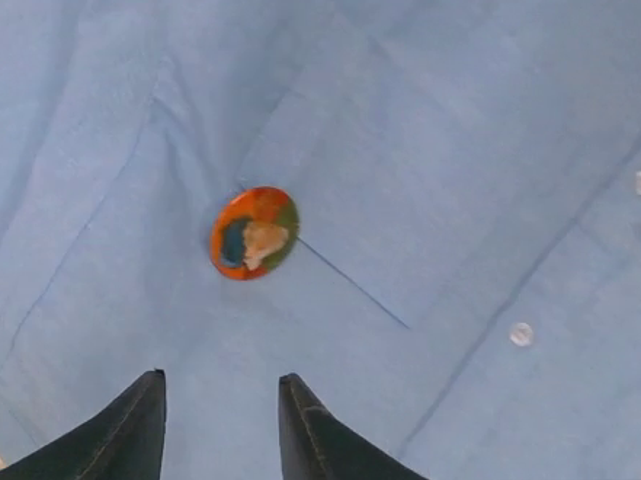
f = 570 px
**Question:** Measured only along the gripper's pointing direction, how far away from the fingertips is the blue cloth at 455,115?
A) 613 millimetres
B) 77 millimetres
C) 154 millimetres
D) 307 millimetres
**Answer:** C) 154 millimetres

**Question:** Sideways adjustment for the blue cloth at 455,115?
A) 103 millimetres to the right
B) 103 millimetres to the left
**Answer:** A) 103 millimetres to the right

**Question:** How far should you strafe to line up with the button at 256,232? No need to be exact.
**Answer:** 12 millimetres to the right.

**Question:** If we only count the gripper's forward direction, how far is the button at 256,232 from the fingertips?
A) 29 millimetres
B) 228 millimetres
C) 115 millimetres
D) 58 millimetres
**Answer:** C) 115 millimetres

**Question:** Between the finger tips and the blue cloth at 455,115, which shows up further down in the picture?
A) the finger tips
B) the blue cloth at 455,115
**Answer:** A) the finger tips

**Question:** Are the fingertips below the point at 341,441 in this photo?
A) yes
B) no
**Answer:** B) no

